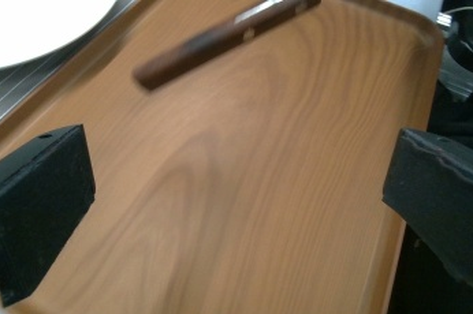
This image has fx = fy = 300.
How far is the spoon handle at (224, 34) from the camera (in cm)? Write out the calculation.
Physical size ≈ 1.2 cm
Edges: (219, 23), (231, 47)
Size in pixels = √((231 - 219)² + (47 - 23)²) = 27 px
Distance = focal length · physical size / size in pixels = 300 · 1.2 / 27 = 13.3 cm
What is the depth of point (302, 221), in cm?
19.1
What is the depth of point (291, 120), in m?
0.228
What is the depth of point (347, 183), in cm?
20.7
